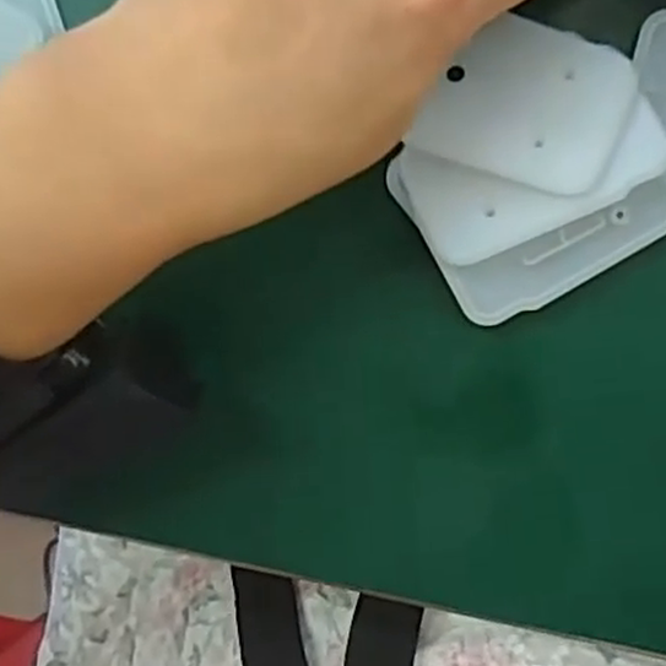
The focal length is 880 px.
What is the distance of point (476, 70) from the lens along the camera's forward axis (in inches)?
9.43

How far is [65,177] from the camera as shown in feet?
0.588

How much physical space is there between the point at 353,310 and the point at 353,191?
3.5 centimetres

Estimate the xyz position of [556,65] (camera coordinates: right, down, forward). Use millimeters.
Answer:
(61, -73, 235)

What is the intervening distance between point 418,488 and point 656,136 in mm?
127

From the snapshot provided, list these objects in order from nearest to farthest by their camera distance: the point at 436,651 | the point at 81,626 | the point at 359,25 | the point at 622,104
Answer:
the point at 359,25
the point at 622,104
the point at 436,651
the point at 81,626

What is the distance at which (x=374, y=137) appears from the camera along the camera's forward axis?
20.3cm

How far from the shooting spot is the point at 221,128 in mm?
184

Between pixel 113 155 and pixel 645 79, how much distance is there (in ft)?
0.492

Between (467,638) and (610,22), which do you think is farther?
(467,638)

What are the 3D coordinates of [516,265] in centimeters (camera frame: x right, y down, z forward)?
(5.2, -1.9, 24.8)

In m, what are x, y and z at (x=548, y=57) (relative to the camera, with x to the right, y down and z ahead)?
(0.059, -0.075, 0.236)

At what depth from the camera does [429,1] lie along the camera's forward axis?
0.182 m

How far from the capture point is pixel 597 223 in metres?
0.245

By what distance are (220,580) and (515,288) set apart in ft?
0.623

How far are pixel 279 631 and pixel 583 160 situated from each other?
0.201 m

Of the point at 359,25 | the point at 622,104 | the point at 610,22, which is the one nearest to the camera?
the point at 359,25

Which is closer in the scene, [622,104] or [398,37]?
[398,37]

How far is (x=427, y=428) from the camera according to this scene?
275 mm

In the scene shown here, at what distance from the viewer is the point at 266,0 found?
0.184m

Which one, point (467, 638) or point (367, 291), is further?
point (467, 638)

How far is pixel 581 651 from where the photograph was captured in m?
0.312
